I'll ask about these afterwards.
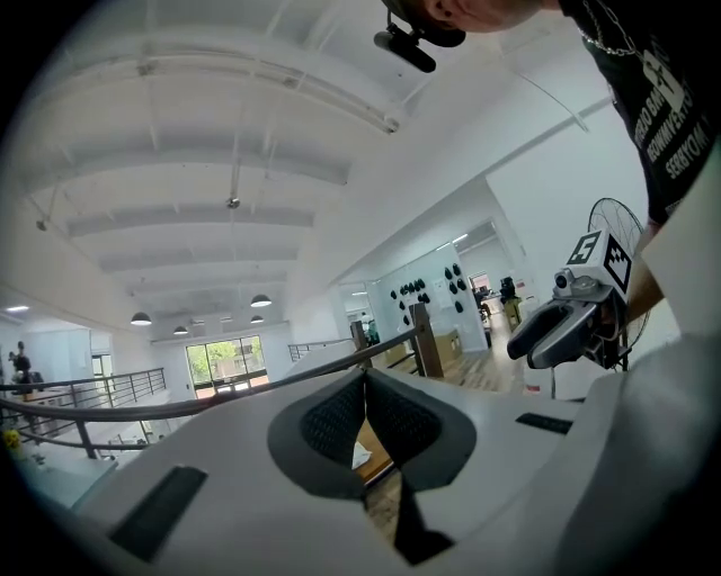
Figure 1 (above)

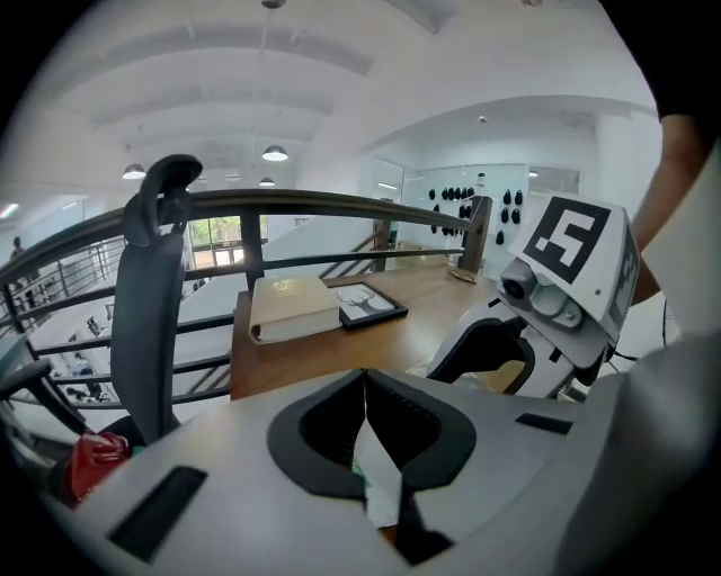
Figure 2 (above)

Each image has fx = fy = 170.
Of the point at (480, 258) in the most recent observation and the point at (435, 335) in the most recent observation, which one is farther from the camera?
The point at (480, 258) in the most recent observation, I'd say.
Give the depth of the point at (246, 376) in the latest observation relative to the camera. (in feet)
0.6 feet or so.
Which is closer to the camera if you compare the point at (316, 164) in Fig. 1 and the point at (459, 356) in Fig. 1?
the point at (316, 164) in Fig. 1
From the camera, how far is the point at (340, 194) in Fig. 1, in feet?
Around 9.1 feet.
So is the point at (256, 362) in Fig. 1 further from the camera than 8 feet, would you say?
yes
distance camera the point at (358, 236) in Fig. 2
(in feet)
Approximately 8.0 feet.
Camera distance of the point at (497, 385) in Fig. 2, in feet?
That's 0.6 feet.
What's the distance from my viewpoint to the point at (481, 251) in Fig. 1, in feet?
I'd estimate 14.9 feet.
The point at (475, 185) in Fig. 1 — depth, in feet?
That's 4.1 feet.
